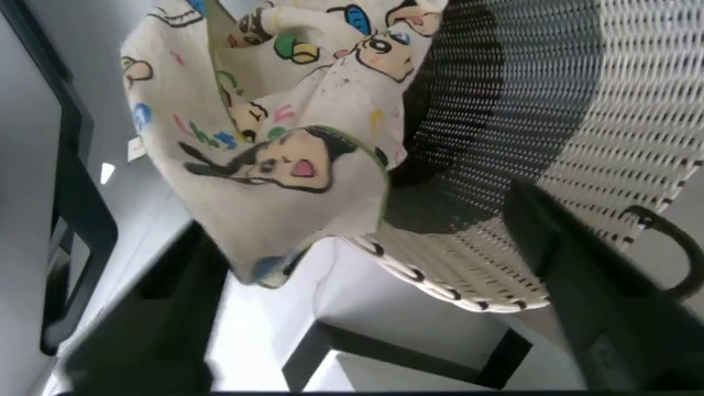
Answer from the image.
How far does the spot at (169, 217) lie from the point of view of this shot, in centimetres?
Depth: 59.0 centimetres.
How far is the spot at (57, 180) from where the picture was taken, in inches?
Depth: 13.2 inches.
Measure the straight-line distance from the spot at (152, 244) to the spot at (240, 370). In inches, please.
The distance is about 15.4 inches.
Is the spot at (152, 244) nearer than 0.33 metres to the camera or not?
No.
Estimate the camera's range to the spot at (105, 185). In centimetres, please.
Maybe 53.4 centimetres.
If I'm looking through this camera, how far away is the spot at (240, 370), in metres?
Looks like 0.810 metres.
